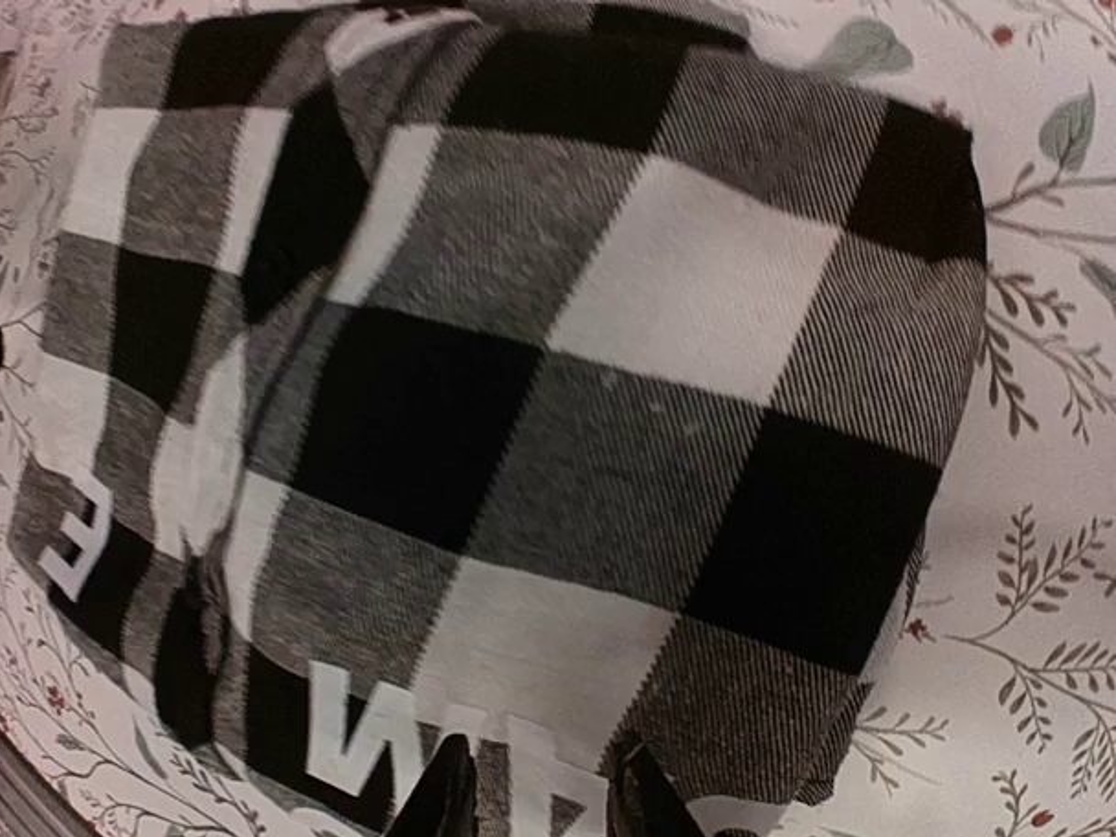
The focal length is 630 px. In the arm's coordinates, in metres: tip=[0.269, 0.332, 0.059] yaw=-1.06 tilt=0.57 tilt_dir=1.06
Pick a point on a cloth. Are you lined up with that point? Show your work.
Cloth: pixel (514, 412)
Going straight down, the gripper lands at: (560, 731)
Offset right in the picture ≈ -0.006 m
Offset up in the picture ≈ 0.057 m
Picture right, in the arm's axes = (cos(yaw), sin(yaw)) = (cos(-1.06), sin(-1.06)) = (0.489, -0.872)
Picture up, in the arm's axes = (-sin(yaw), cos(yaw)) = (0.872, 0.489)
Move = offset right · picture right + offset up · picture up = -0.006 · (0.489, -0.872) + 0.057 · (0.872, 0.489) = (0.047, 0.033) m
Goal = tip + move = (0.269, 0.332) + (0.047, 0.033) = (0.316, 0.365) m
Distance to move = √(0.047² + 0.033²) = 0.057 m
Lined up (within 0.02 m)? 0.057 ≥ 0.02, so no
